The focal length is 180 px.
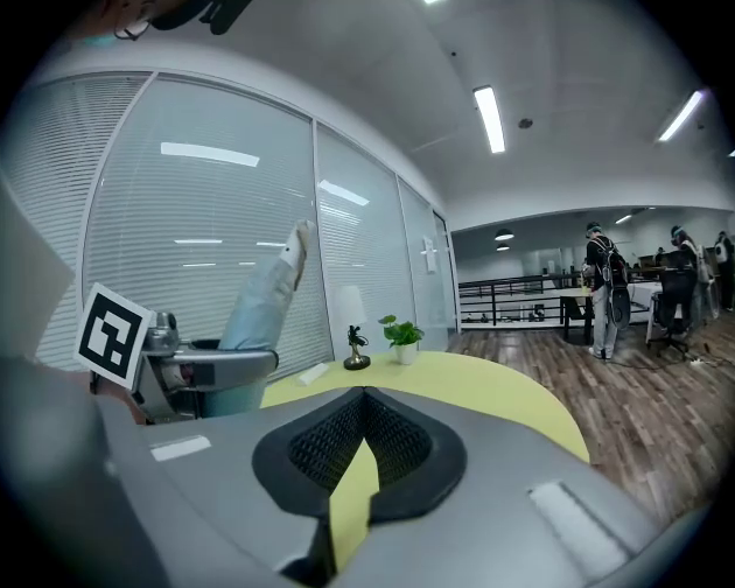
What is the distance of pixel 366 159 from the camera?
1.43 meters

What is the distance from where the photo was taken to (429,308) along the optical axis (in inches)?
85.77

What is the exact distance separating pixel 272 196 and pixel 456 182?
3864 millimetres

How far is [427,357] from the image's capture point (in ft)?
2.56

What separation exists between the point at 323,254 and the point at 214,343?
862mm

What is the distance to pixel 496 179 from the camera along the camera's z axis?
8.752 ft

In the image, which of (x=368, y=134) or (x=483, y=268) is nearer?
(x=368, y=134)

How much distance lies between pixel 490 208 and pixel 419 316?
9.343ft

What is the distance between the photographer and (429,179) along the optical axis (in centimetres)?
287.6

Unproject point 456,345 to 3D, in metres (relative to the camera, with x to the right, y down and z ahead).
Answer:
(1.466, 0.850, 2.660)

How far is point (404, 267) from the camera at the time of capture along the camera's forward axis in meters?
1.74

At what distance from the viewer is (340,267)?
3.556 feet

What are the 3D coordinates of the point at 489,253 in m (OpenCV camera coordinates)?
(2.988, -0.993, 3.790)

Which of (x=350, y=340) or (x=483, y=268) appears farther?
(x=483, y=268)

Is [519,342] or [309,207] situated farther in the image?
[519,342]

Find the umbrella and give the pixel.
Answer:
[263, 301]

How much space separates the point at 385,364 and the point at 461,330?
3.30 m

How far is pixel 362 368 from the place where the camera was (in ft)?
2.53
